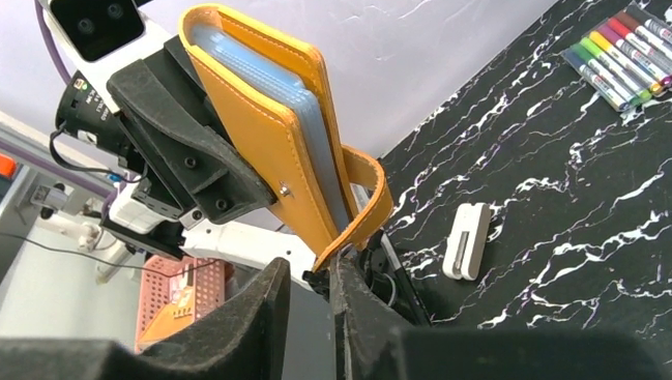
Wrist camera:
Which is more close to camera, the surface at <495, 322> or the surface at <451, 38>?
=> the surface at <495, 322>
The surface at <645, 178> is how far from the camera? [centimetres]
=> about 49.4 centimeters
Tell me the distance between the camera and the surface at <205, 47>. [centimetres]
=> about 16.2 centimeters
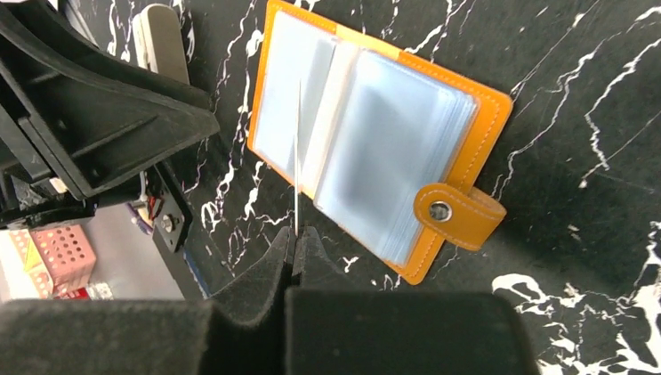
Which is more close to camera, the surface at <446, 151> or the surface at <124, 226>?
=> the surface at <446, 151>
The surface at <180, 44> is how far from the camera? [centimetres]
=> about 32.4 centimeters
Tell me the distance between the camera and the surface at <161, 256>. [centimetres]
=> about 46.5 centimeters
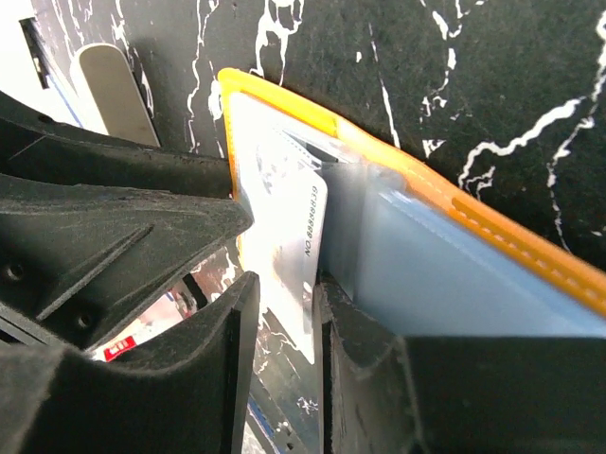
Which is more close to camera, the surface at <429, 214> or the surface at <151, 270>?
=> the surface at <429, 214>
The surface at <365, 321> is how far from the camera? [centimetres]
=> about 9.4 centimeters
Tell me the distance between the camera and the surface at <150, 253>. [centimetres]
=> about 15.1 centimeters
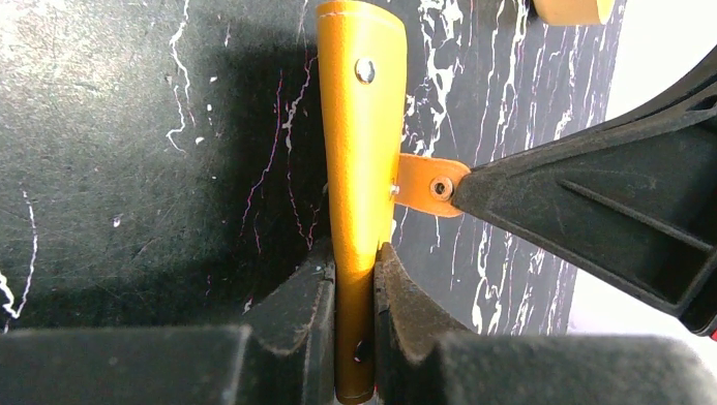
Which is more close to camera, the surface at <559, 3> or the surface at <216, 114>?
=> the surface at <216, 114>
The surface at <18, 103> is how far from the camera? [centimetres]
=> about 8.6 centimeters
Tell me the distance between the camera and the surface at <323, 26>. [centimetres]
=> about 10.6 centimeters
